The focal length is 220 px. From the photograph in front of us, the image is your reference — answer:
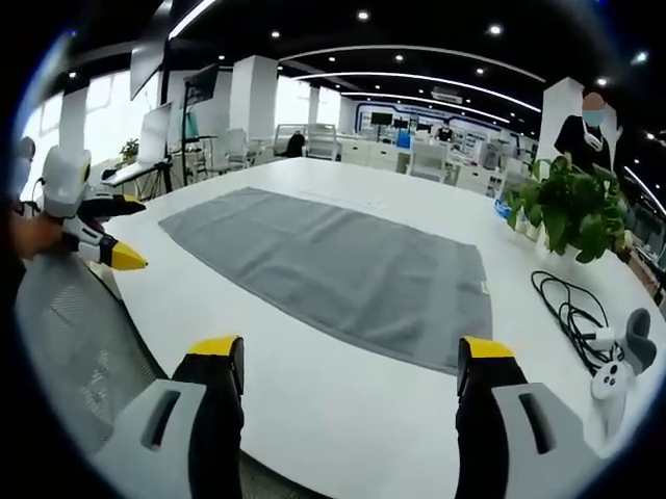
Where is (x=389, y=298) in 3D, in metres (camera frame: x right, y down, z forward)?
(0.063, 0.077, 0.294)

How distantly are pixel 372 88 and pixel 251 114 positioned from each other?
4218 mm

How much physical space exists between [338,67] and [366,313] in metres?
6.476

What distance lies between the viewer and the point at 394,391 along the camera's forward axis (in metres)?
0.174

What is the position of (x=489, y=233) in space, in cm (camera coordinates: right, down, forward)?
(41.6, -2.8, 52.9)

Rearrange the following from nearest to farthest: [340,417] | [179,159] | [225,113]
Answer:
1. [340,417]
2. [179,159]
3. [225,113]

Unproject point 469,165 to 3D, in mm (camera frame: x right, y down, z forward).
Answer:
(1616, -996, 2366)

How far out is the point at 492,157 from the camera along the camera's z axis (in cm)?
275.4

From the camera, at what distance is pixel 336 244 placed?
1.348ft

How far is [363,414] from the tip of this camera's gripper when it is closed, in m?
0.102

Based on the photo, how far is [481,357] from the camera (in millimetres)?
77

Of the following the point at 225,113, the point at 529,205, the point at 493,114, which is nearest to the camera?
the point at 529,205

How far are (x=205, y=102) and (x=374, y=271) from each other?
5.649m

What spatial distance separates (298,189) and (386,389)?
2.134 ft

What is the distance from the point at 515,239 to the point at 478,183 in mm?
2338

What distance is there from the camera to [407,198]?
72.2cm

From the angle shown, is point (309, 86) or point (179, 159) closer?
point (179, 159)

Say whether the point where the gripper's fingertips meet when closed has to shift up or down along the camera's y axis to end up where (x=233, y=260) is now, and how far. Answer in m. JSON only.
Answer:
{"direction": "up", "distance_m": 0.026}

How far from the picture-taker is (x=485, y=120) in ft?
16.260

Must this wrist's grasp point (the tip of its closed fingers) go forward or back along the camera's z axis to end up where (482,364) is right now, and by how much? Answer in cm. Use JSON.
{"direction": "back", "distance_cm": 5.6}

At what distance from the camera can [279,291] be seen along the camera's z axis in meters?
0.288

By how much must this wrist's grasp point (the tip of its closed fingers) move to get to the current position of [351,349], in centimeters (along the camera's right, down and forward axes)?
(-0.4, 6.1, 9.1)

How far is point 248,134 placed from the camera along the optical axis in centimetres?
403.1

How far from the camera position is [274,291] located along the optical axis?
287 mm

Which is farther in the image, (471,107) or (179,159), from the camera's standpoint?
(471,107)

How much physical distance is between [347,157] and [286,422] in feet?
10.788

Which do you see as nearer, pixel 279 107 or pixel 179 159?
pixel 179 159
